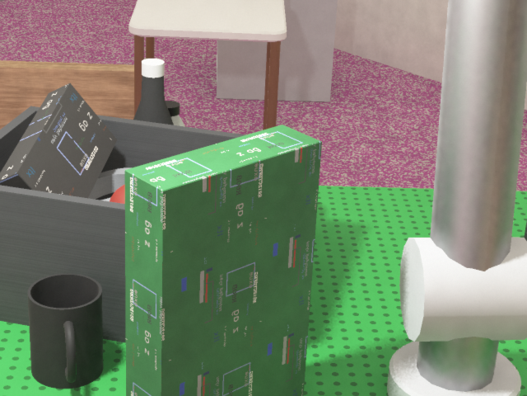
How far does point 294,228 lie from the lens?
1.109 m

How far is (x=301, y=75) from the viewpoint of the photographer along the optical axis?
392.5 centimetres

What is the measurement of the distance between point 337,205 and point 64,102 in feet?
1.546

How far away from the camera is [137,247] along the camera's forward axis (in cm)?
102.6

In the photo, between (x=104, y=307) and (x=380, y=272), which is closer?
(x=104, y=307)

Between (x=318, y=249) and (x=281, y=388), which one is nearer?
(x=281, y=388)

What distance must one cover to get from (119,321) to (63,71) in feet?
7.217

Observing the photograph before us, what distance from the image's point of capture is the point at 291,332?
45.75 inches

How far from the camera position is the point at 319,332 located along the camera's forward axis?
1341 mm

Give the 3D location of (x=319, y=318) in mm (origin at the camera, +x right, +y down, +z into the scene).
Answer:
(69, 146, 1372)

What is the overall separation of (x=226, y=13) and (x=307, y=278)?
2206 millimetres

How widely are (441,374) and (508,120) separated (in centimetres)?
27.9

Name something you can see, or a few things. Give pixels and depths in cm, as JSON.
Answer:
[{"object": "mug", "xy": [66, 330], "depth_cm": 116.3}]

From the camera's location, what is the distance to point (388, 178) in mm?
3388

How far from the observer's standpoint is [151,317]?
1038mm

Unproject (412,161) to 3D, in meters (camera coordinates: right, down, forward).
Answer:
(0.463, -0.114, 3.520)

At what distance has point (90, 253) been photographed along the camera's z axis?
1.264 meters
